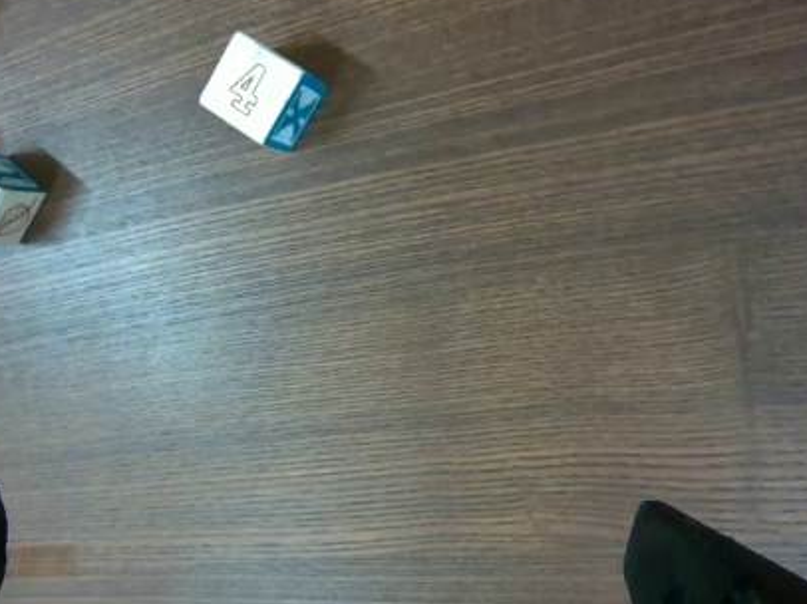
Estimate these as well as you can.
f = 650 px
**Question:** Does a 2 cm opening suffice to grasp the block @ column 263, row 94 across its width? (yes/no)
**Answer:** No

